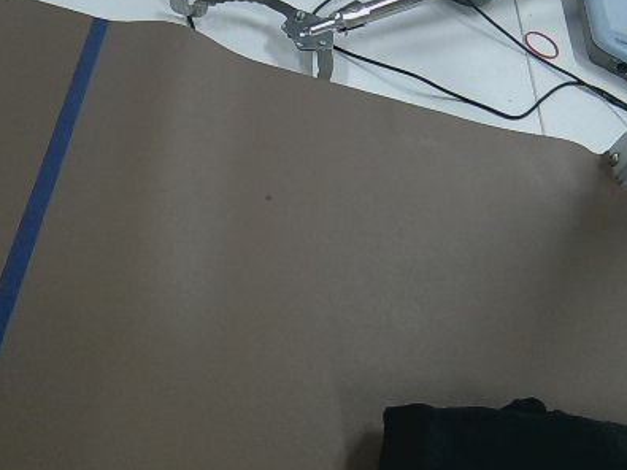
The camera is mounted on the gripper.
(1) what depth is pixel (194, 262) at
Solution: 38.5 centimetres
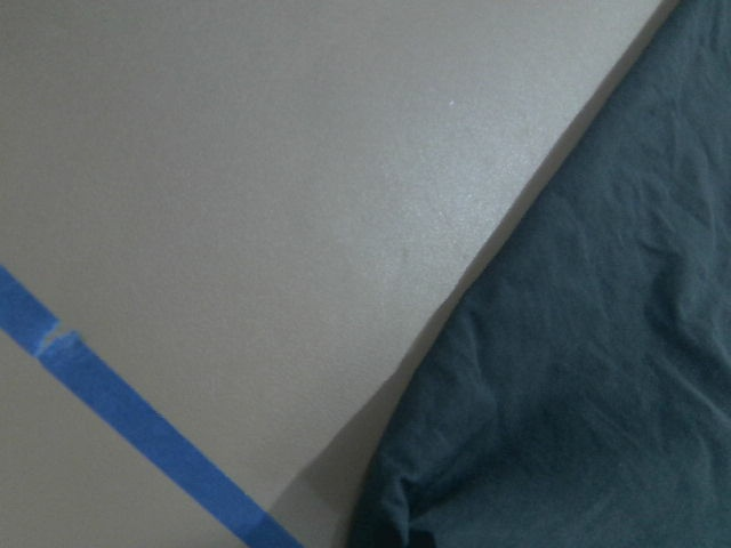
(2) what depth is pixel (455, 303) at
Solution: 18.1 centimetres
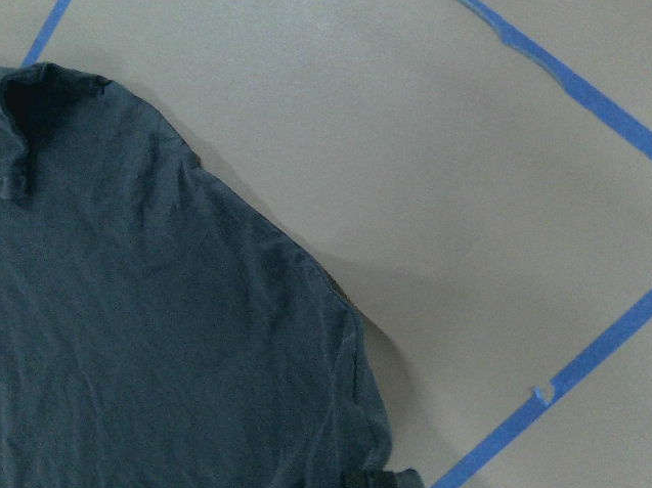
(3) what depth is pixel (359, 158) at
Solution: 27.3 centimetres
